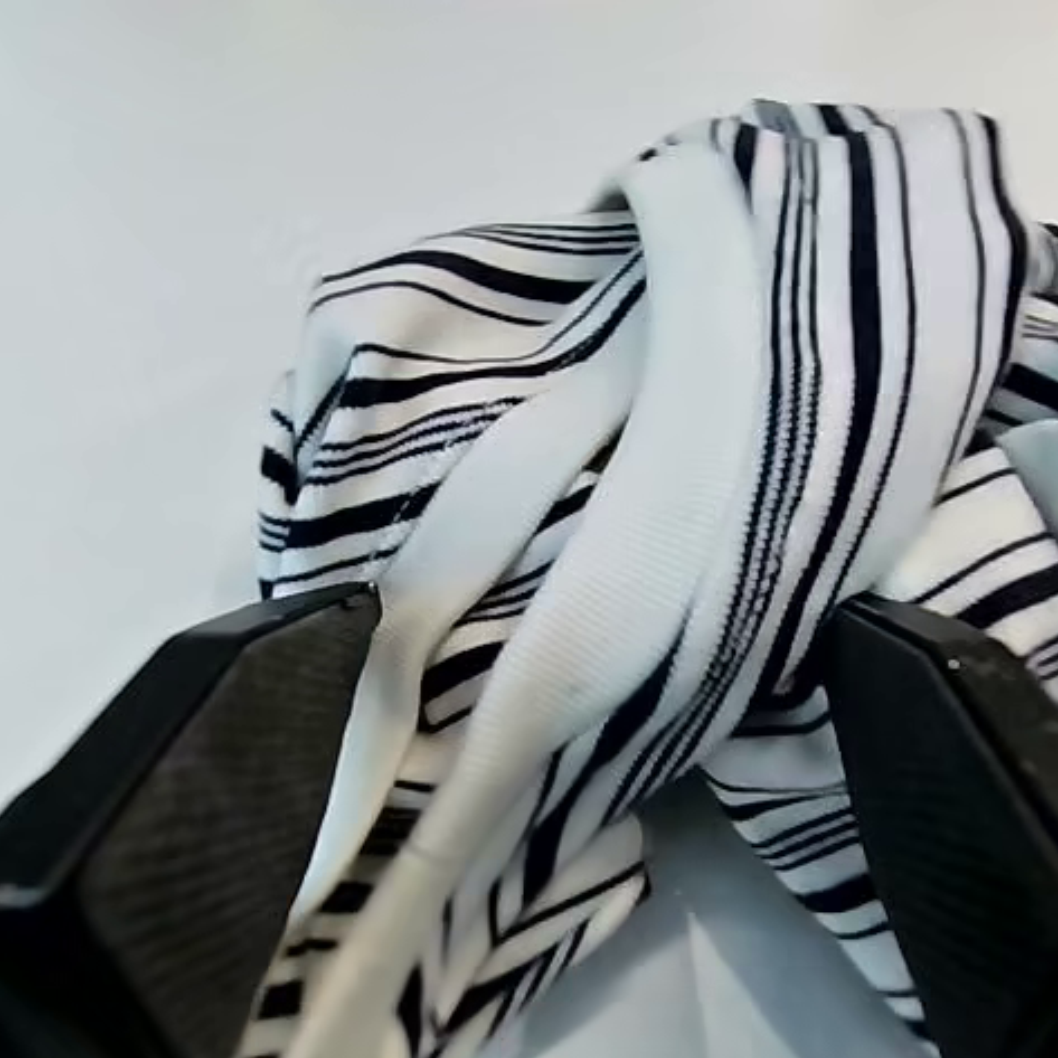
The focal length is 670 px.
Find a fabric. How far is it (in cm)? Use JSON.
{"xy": [611, 441], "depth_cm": 9.4}
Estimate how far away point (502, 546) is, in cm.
9.4
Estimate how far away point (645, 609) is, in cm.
8.0
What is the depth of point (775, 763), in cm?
9.1
